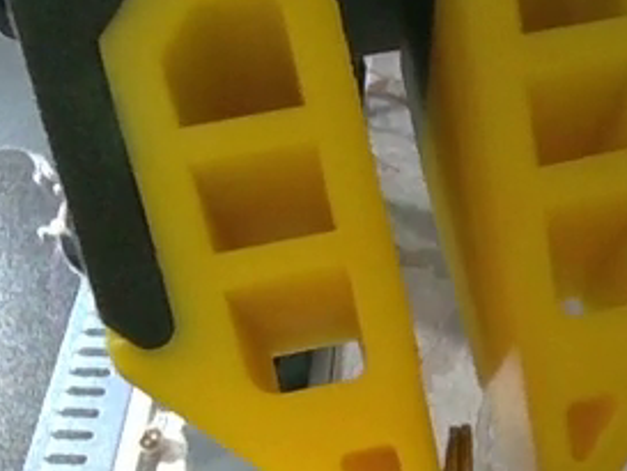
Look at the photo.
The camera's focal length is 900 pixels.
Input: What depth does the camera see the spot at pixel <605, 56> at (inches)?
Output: ~3.0 inches
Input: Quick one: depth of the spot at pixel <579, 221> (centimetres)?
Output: ~7.9 centimetres
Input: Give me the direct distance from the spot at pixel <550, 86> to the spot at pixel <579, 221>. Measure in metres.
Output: ~0.012 metres
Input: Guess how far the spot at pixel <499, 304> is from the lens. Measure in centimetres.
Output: ~8.3 centimetres
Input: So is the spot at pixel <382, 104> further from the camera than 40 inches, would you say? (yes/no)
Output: no
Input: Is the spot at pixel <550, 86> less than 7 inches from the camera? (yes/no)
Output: yes
